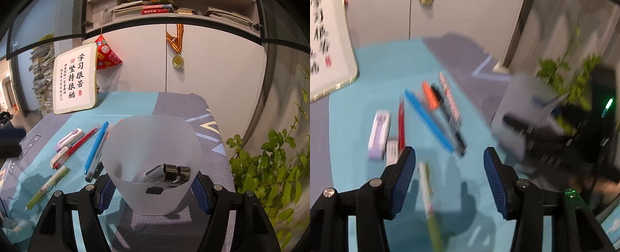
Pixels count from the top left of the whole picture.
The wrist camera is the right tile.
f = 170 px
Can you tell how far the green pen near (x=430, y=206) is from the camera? That's 17.6 centimetres.
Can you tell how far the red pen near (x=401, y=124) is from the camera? That's 23.5 centimetres.
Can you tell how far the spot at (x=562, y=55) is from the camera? That's 63.2 centimetres.
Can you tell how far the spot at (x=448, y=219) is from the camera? That's 17.3 centimetres.
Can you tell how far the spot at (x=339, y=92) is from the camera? That's 24.7 centimetres.
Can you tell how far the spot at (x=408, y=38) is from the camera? That's 56.4 centimetres.
